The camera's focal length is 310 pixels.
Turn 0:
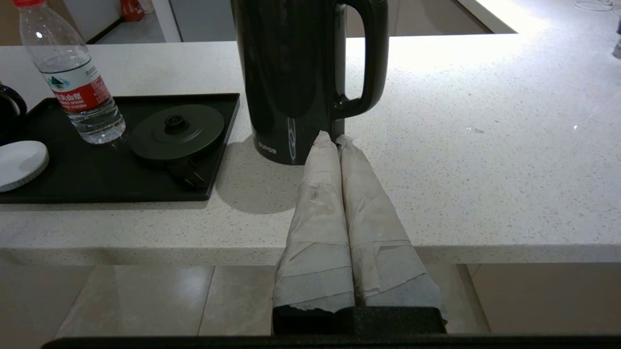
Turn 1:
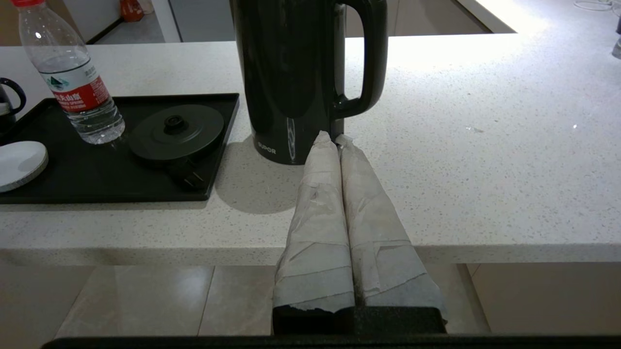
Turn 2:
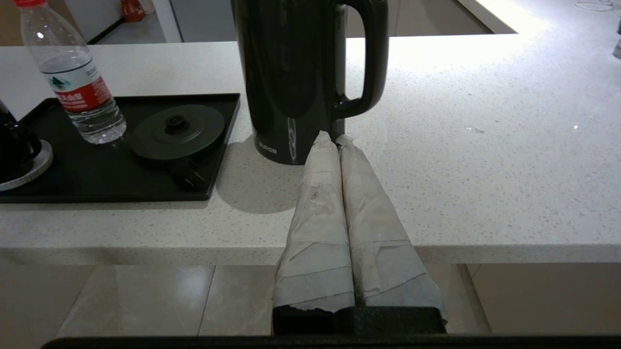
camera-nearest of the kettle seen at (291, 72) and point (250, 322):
the kettle seen at (291, 72)
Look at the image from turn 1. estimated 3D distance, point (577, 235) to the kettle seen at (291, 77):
361 mm
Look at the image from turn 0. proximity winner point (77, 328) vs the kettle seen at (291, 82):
the kettle seen at (291, 82)
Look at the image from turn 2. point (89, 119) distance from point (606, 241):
672 mm
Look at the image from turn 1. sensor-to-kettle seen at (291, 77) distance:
344 mm
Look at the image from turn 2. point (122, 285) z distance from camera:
1251 mm
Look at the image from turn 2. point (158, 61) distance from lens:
675 mm
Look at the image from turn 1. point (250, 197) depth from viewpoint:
396 mm
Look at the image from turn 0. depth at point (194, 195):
389 mm
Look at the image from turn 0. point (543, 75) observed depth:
582 mm
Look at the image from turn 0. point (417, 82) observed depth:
581 mm
